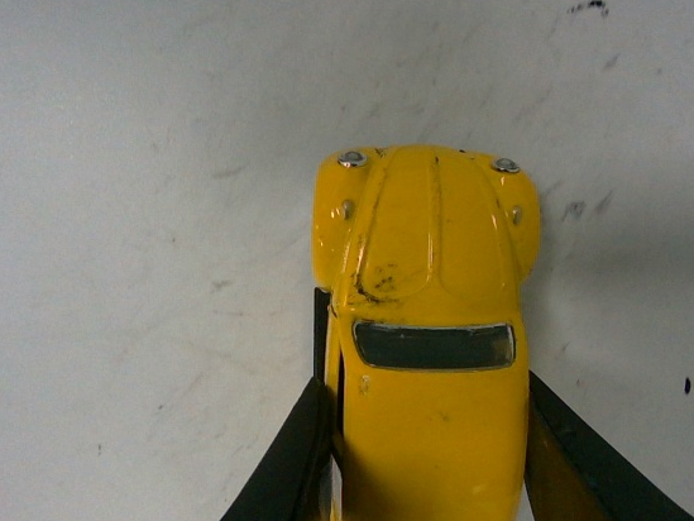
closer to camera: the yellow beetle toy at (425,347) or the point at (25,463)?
The yellow beetle toy at (425,347).
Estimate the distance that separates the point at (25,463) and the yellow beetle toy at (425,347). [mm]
108 millimetres.
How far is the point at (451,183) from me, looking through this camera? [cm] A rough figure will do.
9 centimetres.
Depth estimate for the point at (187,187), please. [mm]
117 millimetres.
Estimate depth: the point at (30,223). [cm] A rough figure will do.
12 centimetres.
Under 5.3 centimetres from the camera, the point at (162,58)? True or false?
False.
